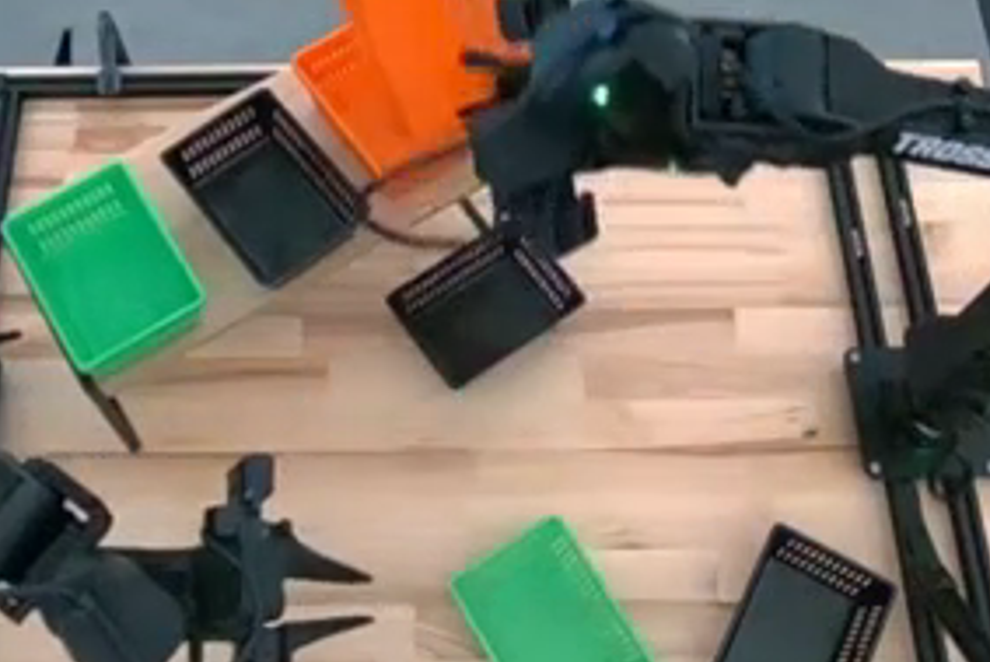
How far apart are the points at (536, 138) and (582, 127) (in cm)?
3.1
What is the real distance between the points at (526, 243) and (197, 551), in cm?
29.2
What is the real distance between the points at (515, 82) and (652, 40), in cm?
15.2
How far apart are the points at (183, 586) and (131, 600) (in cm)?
8.6
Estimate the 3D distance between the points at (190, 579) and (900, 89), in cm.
50.8
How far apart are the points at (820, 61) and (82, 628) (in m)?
0.505
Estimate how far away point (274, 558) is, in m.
0.665
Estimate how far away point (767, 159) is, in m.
0.615
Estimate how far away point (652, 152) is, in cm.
66.1
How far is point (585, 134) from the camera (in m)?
0.692
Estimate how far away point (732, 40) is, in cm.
64.7
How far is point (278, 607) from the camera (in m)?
0.656
